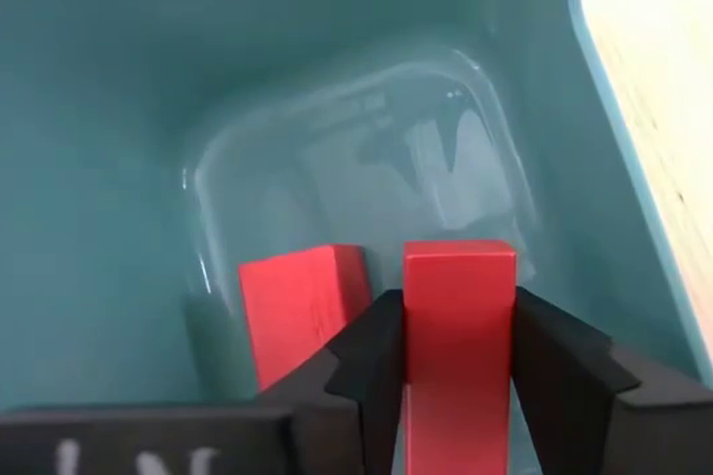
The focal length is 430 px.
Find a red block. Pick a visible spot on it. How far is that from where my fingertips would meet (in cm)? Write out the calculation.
Where the fingertips would meet: at (453, 305), depth ≈ 10.9 cm
Red block: at (460, 284), depth ≈ 8.9 cm
Forward = object depth - fingertip depth = 8.9 - 10.9 = -2.0 cm
Right of the fingertips ≈ -0.1 cm
Down from the fingertips ≈ -0.8 cm
Distance = √(forward² + right² + down²) = √((-2.0)² + (-0.1)² + (-0.8)²) = 2.2 cm
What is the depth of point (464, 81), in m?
0.147
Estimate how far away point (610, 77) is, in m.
0.140
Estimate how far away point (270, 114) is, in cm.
15.5
